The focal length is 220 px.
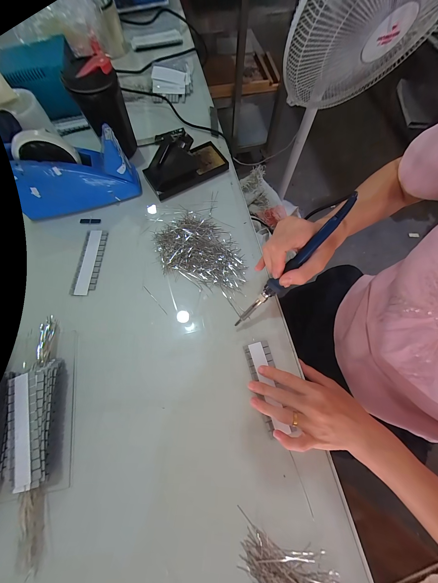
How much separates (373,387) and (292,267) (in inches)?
9.82

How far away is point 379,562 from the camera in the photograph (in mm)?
541

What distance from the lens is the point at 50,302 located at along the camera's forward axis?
1.148 ft

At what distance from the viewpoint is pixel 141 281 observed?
0.372 m

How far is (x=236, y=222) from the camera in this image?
1.365 feet

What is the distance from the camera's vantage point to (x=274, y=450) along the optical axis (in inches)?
11.42

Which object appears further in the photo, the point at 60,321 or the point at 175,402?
the point at 60,321

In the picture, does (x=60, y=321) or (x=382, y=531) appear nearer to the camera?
(x=60, y=321)

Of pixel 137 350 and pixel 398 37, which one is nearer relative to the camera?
pixel 137 350

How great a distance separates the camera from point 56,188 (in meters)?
0.370

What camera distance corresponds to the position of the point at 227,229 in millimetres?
407

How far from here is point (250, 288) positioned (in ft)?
1.206

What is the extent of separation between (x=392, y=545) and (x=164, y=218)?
3.261ft

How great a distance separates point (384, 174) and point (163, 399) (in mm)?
483

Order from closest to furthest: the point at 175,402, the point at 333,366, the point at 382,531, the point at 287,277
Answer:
the point at 287,277 → the point at 175,402 → the point at 333,366 → the point at 382,531

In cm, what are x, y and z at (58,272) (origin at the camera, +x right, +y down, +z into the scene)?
(-27.5, -3.2, 37.3)

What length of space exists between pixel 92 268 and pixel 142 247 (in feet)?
0.302

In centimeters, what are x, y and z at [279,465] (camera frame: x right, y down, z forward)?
(7.9, 22.9, 28.5)

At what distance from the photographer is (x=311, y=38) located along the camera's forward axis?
459mm

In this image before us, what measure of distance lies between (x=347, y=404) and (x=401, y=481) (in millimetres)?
85

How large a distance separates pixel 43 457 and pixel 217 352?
0.811ft

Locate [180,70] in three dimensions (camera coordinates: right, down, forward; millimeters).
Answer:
(-95, -549, 540)

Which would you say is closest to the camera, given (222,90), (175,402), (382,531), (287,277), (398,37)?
(287,277)
